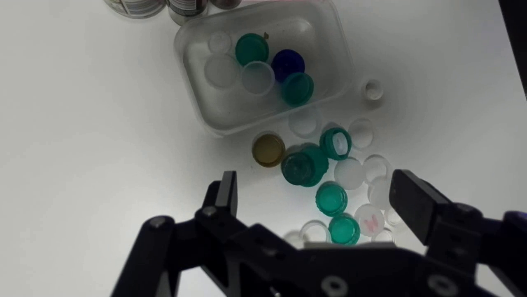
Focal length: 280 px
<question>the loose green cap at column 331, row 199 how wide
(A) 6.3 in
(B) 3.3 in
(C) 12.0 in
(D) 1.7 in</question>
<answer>(D)</answer>
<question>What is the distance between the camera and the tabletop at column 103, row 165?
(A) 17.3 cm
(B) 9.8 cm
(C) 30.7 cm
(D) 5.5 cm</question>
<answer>(C)</answer>
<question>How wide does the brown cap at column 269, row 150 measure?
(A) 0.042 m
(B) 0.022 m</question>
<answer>(A)</answer>
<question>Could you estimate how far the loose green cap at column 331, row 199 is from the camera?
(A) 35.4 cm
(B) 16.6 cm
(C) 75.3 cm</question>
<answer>(A)</answer>
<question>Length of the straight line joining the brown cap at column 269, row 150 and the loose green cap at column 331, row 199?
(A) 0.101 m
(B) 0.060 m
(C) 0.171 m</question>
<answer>(A)</answer>
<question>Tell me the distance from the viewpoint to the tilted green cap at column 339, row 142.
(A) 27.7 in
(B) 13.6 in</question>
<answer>(B)</answer>
